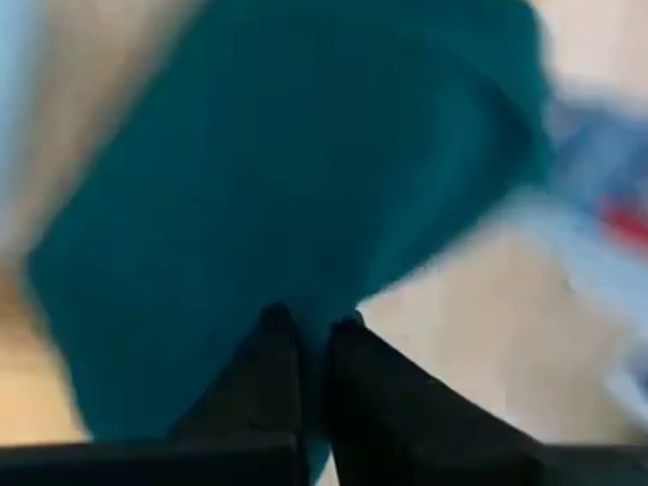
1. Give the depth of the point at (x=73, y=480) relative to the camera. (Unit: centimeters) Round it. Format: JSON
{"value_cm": 3}
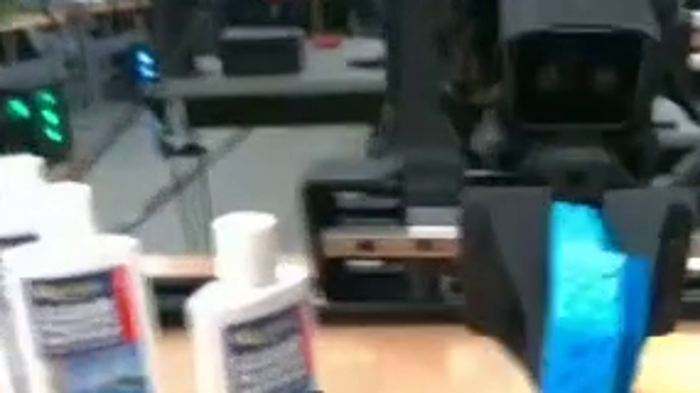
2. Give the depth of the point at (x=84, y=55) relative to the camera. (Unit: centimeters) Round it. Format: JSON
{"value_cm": 561}
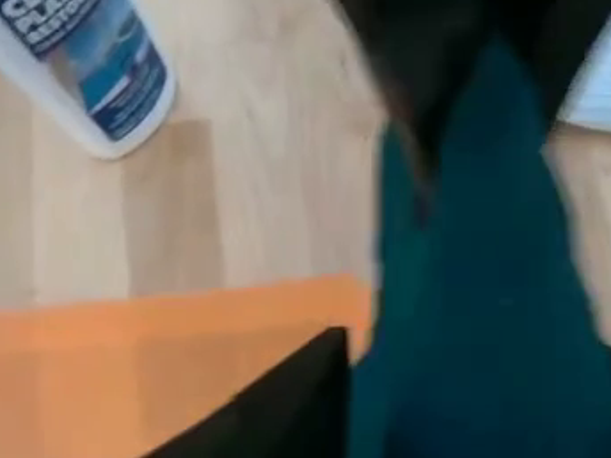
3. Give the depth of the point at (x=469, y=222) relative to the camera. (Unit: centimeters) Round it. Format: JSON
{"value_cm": 8}
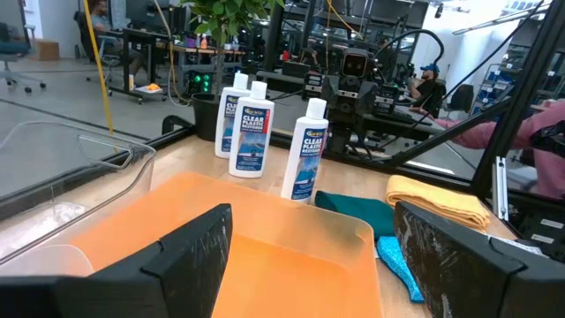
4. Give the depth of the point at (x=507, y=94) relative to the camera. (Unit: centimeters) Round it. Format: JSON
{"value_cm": 63}
